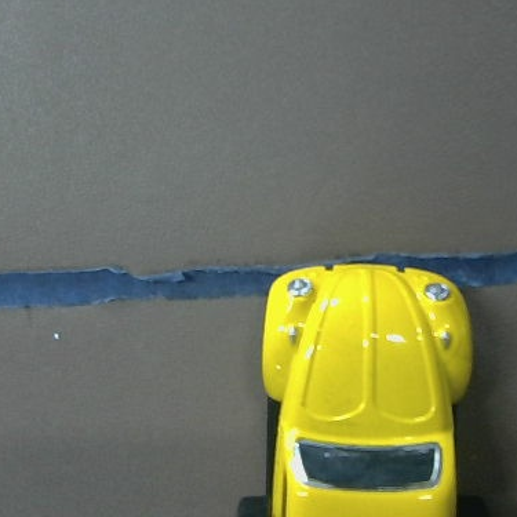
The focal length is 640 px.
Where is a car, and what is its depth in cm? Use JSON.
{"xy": [367, 348], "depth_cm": 12.5}
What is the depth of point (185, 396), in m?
0.164
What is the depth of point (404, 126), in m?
0.162
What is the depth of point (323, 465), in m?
0.111
